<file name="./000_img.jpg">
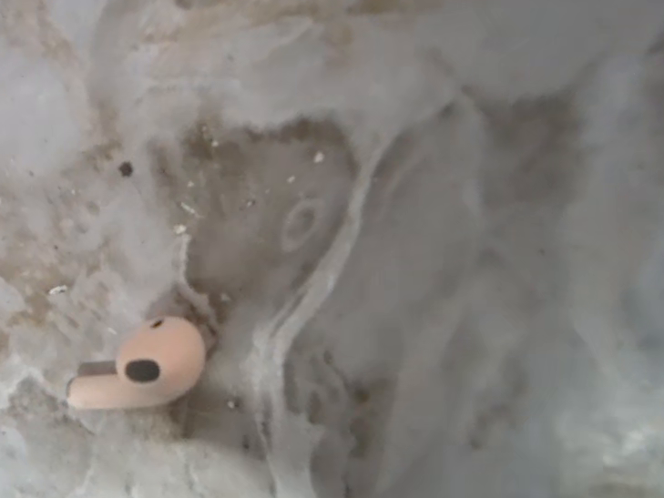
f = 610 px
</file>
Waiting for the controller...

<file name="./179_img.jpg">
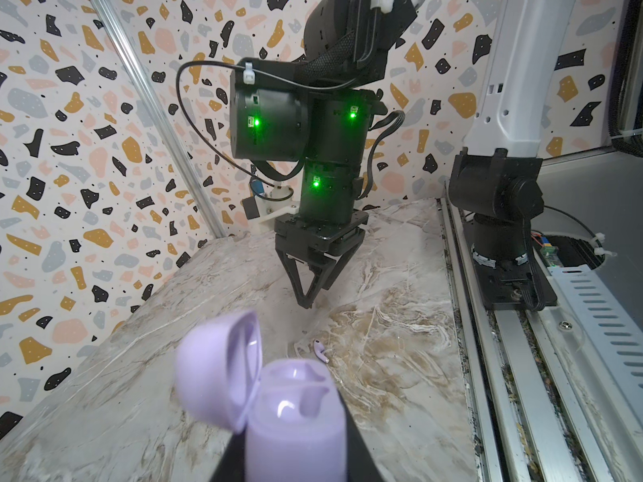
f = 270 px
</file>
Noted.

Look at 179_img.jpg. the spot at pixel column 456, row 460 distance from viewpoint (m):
0.237
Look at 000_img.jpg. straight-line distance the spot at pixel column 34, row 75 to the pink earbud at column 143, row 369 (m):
0.056
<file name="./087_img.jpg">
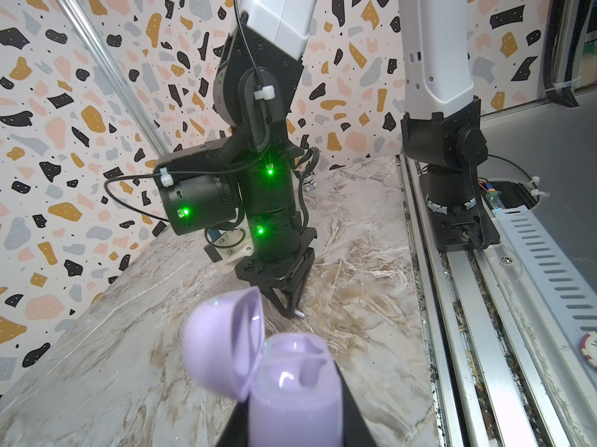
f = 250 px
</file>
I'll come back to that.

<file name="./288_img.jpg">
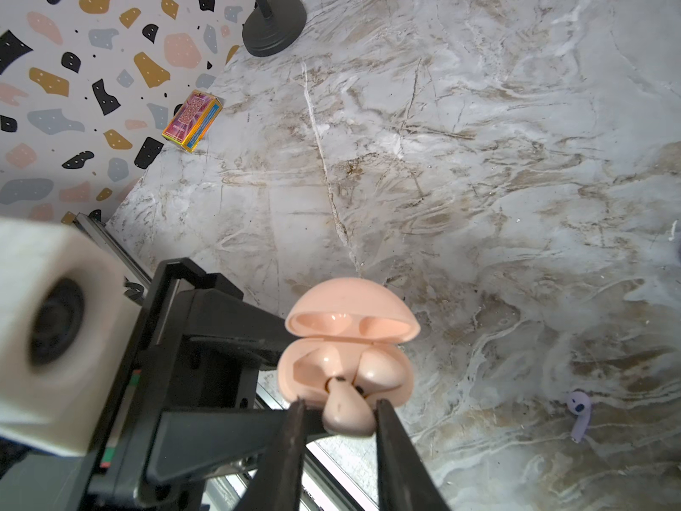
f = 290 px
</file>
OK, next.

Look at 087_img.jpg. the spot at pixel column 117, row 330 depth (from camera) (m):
0.466
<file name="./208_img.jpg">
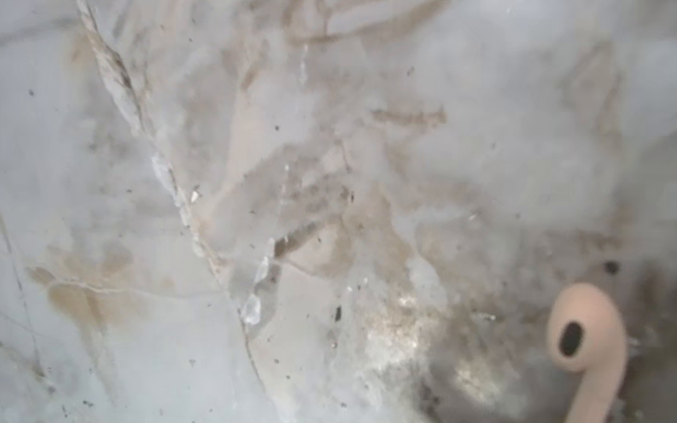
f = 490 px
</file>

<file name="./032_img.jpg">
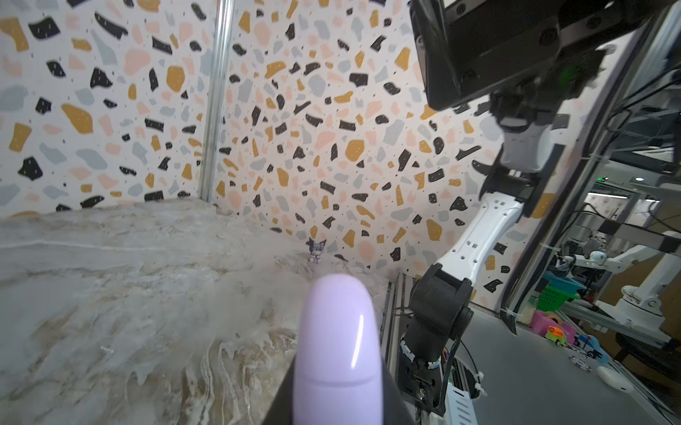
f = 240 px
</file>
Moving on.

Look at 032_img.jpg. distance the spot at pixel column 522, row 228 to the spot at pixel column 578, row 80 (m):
0.492
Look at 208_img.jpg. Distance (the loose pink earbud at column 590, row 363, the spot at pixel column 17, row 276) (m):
0.202
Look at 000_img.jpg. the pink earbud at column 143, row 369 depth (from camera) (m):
0.111
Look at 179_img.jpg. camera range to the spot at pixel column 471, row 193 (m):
0.351
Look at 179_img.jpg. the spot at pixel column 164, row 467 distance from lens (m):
0.290
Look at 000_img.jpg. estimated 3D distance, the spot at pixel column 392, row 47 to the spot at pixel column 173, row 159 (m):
0.038
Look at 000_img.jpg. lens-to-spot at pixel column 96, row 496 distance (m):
0.122
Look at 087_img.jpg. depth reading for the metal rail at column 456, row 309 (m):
0.283
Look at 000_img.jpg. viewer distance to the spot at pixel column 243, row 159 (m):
0.104
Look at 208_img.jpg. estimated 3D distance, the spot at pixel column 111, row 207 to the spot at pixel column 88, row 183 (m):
0.013
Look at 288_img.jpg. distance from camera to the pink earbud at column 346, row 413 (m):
0.087
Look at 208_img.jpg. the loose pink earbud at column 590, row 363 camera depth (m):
0.097
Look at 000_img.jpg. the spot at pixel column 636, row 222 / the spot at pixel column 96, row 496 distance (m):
0.105
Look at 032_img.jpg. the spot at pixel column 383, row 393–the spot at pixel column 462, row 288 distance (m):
0.338
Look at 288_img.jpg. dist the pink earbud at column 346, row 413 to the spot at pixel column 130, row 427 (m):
0.078
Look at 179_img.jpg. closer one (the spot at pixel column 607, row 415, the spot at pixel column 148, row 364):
spot at pixel column 607, row 415
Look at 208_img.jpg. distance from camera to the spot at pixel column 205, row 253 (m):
0.149
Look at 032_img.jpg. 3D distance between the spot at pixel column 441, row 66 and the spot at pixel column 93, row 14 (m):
0.718
